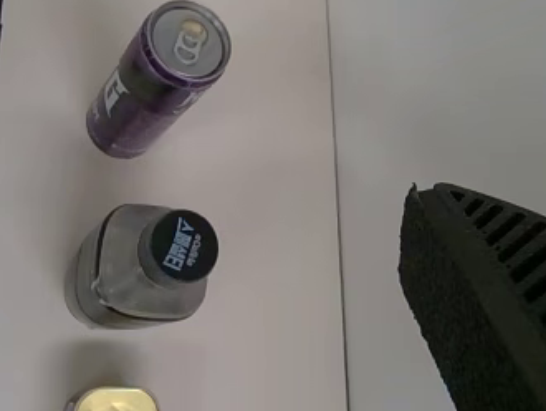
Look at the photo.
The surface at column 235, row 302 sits fifty-two centimetres from the camera.
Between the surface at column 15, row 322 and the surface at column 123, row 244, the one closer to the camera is the surface at column 123, row 244.
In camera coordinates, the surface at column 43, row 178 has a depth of forty-seven centimetres.
